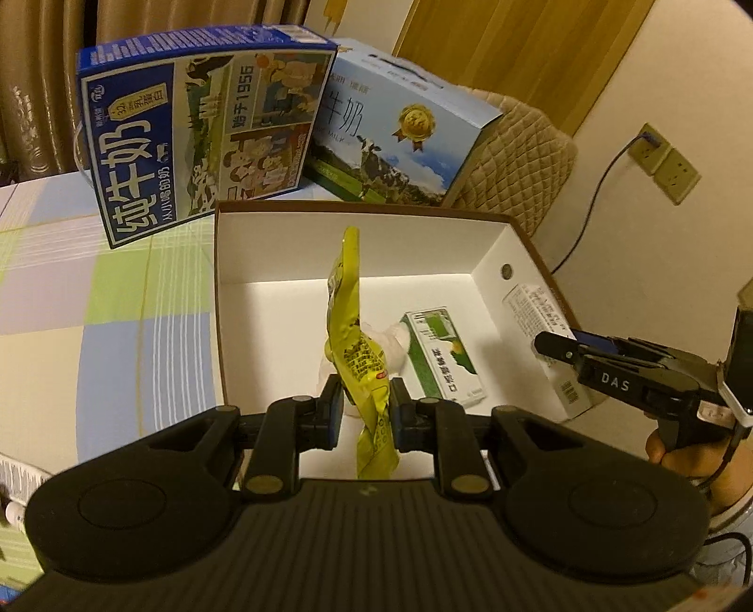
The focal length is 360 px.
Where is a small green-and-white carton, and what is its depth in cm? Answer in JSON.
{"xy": [444, 358], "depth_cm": 35.9}
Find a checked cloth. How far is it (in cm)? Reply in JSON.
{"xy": [94, 292], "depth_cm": 30.2}
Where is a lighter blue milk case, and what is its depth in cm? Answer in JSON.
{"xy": [400, 137], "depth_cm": 40.0}
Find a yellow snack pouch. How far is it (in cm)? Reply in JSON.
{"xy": [360, 358], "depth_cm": 13.8}
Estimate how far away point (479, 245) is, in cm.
43.6
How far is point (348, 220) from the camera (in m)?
0.34
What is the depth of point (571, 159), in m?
0.67
